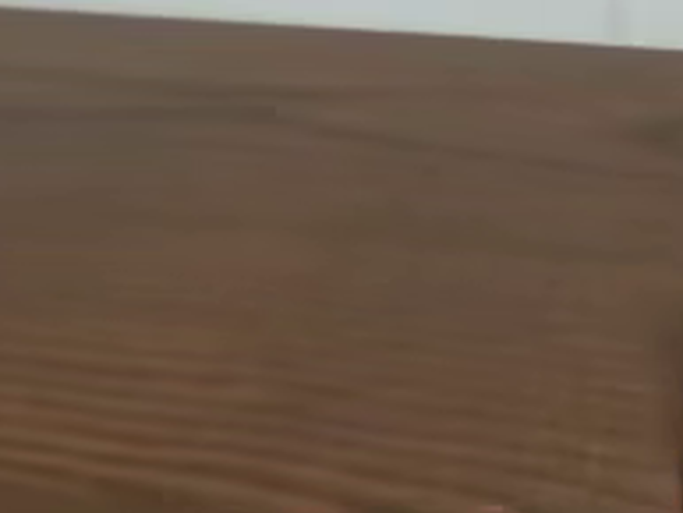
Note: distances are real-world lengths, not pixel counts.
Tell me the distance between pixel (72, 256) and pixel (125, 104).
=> about 13.6 centimetres
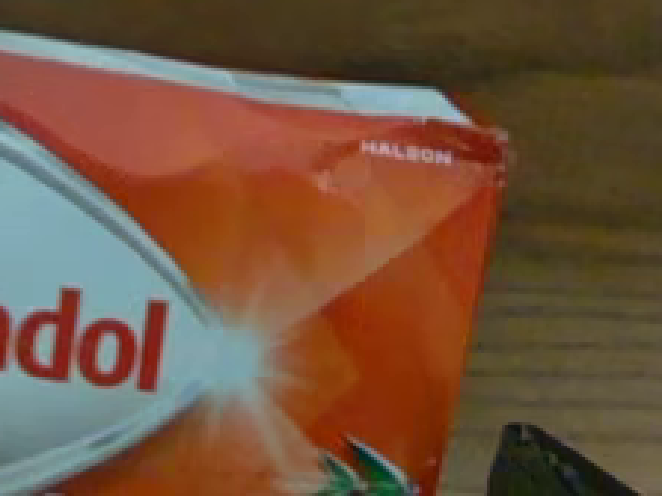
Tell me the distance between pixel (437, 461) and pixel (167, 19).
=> about 6.2 centimetres
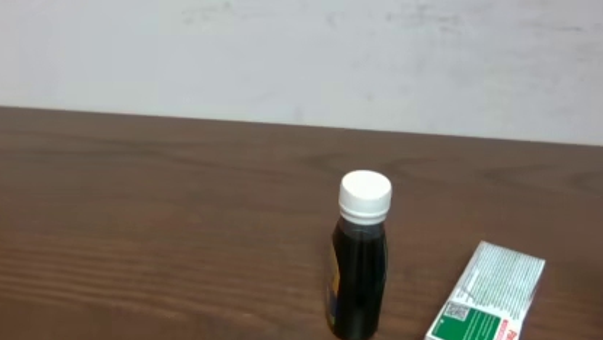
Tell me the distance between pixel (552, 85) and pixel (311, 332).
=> about 44.0 centimetres
